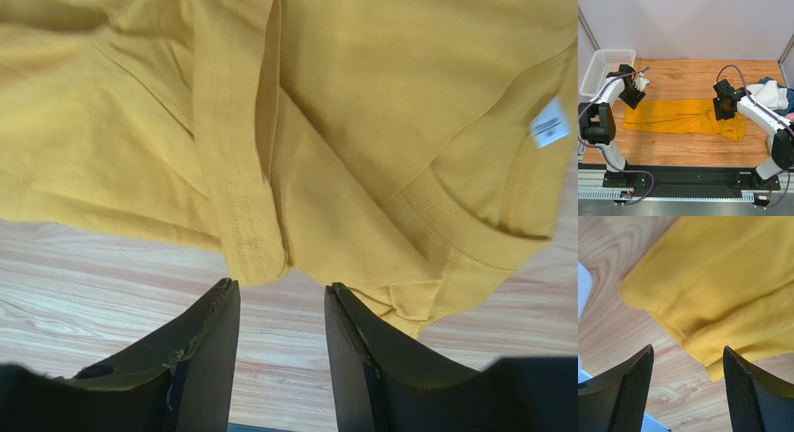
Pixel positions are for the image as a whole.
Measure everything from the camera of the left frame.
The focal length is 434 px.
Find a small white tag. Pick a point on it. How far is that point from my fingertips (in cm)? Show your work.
Where the fingertips would meet: at (279, 289), depth ≈ 14.9 cm
Small white tag: at (549, 123), depth ≈ 19.5 cm
Forward = object depth − fingertip depth = 19.5 − 14.9 = 4.6 cm
Right of the fingertips ≈ 12.3 cm
Down from the fingertips ≈ -7.0 cm
Total distance = √(forward² + right² + down²) = √(4.6² + 12.3² + (-7.0)²) = 14.9 cm
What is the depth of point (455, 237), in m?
0.237
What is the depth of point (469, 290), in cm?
24.9
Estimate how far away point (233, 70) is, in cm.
17.3
